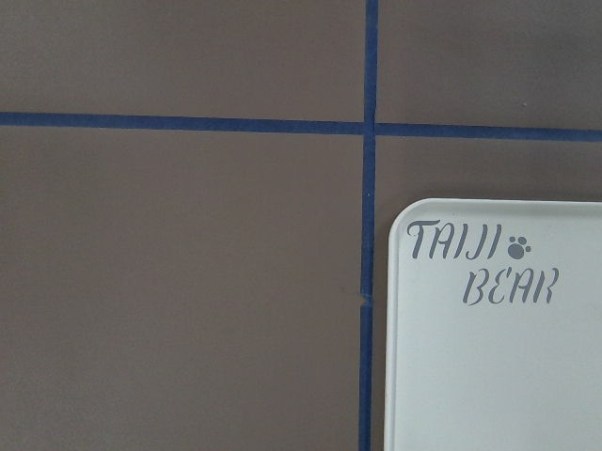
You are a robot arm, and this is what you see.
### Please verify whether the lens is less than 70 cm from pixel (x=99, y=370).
yep

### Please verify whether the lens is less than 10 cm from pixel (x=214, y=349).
nope

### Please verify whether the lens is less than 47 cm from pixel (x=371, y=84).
yep

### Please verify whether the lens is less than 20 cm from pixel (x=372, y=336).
nope

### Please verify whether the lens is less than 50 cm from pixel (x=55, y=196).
yep

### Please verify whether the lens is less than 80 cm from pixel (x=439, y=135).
yep

